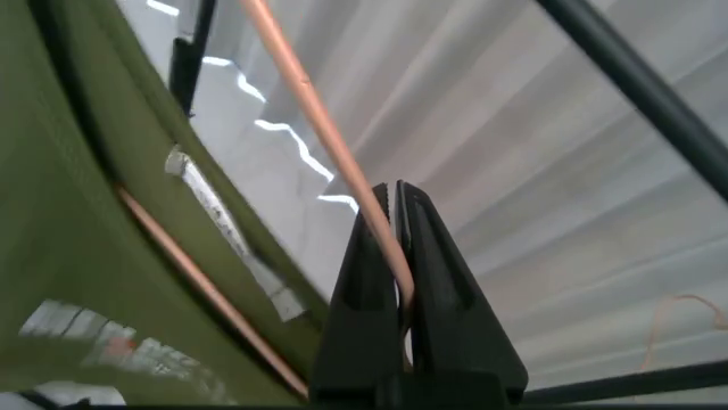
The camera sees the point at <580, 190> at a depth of 98.7 cm.
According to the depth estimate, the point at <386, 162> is 134.1 cm from the camera.
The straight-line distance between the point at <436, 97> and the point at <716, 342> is 100.7 cm.
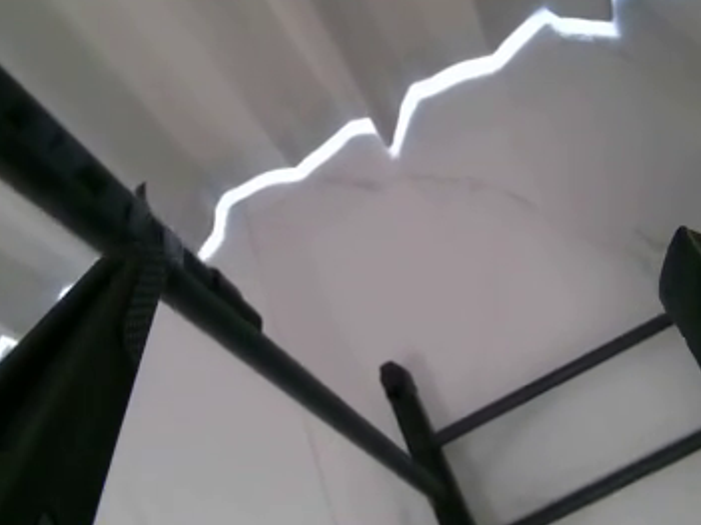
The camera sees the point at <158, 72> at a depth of 105.7 cm.
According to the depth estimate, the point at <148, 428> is 104.3 cm from the camera.
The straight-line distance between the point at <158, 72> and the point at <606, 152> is 71.5 cm.
